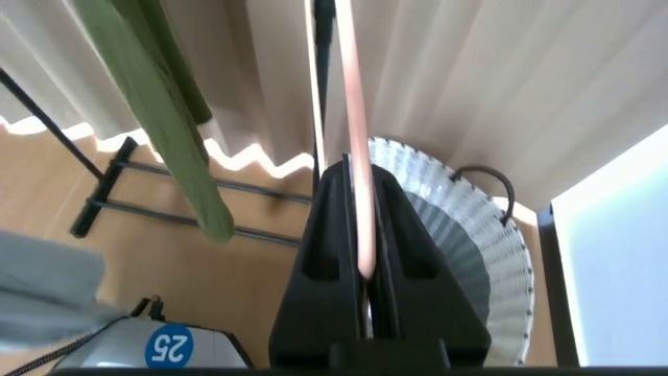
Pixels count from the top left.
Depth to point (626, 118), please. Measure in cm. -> Approximately 82.3 cm.
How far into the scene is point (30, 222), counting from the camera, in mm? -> Approximately 1066 mm.
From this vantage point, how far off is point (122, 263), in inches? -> Approximately 40.9 in.
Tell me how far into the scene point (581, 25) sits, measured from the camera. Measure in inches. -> Approximately 26.1 in.
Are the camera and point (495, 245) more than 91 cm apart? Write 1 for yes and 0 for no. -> 0
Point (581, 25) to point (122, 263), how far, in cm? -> Approximately 132.4 cm.
